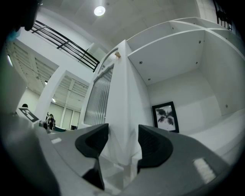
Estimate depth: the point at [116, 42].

Around 121.7 inches.

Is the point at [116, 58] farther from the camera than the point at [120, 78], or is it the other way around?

The point at [116, 58] is the farther one.

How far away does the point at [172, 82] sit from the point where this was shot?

It's 10.7 inches away.

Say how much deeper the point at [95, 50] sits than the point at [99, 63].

The point at [95, 50] is farther by 28.1 inches.

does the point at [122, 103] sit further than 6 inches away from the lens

no

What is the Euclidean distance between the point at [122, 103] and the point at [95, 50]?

170.8 inches

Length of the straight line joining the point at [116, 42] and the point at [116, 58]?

Just about 180.9 inches.

